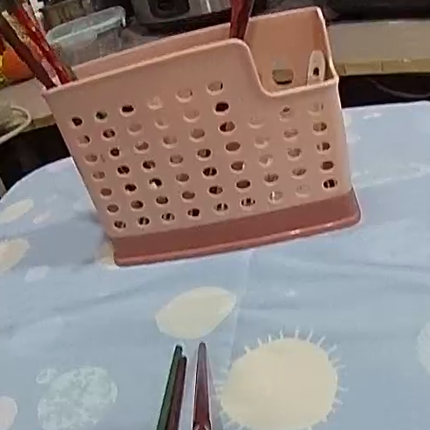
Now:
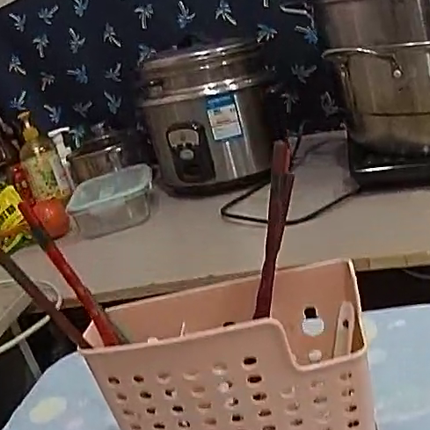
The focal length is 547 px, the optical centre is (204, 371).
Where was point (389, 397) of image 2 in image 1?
[365, 168]
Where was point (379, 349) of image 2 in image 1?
[354, 135]
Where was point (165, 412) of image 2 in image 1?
[129, 152]
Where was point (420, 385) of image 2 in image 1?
[398, 159]
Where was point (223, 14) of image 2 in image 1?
out of view
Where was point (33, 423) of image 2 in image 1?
out of view
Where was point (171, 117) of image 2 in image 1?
out of view
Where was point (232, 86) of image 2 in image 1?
out of view
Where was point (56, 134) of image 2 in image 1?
out of view
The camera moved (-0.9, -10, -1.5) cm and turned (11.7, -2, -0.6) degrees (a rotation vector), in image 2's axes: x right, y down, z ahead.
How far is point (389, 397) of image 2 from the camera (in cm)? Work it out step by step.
Match in image 1: (365, 168)
Lens distortion: too large to triangulate
Estimated depth: about 44.6 cm
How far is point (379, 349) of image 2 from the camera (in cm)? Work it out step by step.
Match in image 1: (354, 135)
Lens distortion: too large to triangulate
Estimated depth: about 50.3 cm
